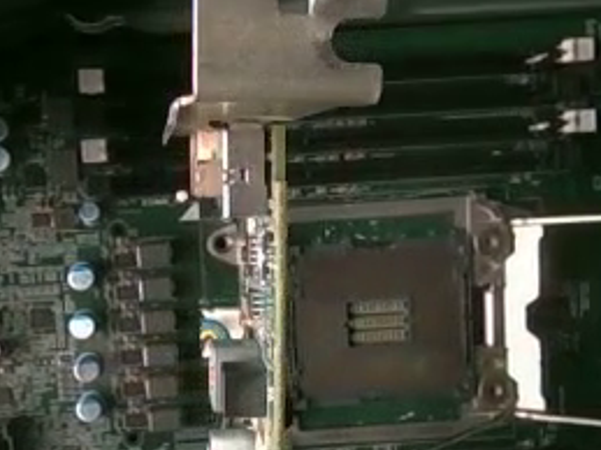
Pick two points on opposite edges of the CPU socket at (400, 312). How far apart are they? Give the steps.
True size: about 7.5 cm
Endpoints: (397, 200), (404, 436)
Size in the image = sqrt((404 - 397)^2 + (436 - 200)^2) = 236 px
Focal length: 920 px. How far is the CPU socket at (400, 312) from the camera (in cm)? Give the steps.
Depth = focal length * true size / size in the image = 920 * 7.5 / 236 = 29.2 cm
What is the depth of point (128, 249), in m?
0.289
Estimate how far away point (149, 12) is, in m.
0.269
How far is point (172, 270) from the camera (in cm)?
28.8
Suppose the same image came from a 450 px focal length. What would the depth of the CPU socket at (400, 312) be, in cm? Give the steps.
Depth = focal length * true size / size in the image = 450 * 7.5 / 236 = 14.3 cm
